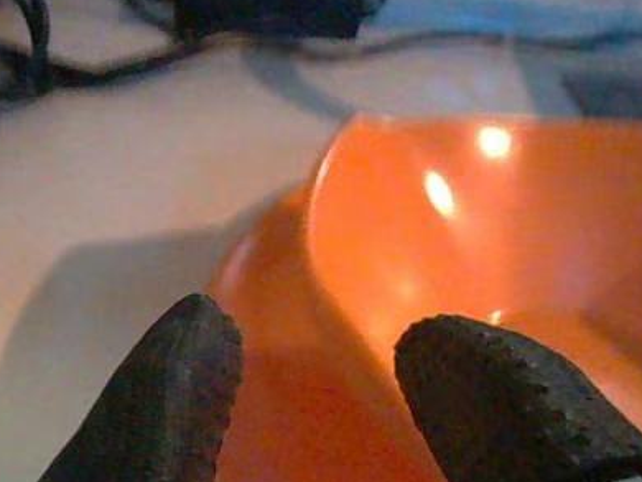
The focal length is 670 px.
Q1. Please give distance of pixel (193, 61) from pixel (165, 425). [mm]
A1. Roughly 360 mm in a straight line.

Q2. Pixel (175, 372) is how far from pixel (488, 56), in mm?
A2. Estimated: 445 mm.

Q3. Depth of pixel (404, 342) from the viewer, in mm?
A3. That's 109 mm.

